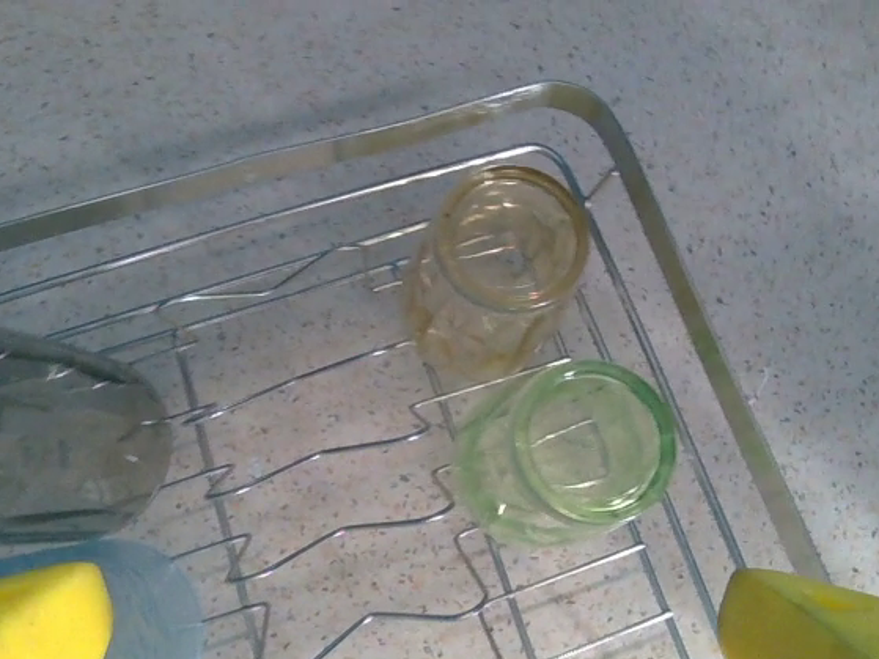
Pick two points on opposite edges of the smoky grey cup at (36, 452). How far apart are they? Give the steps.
True size ≈ 7.1 cm
Edges: (36, 337), (36, 541)
Apparent size = 541 - 337 = 204 px
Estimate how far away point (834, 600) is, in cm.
7.8
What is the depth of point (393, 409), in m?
0.305
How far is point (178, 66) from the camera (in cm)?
35.0
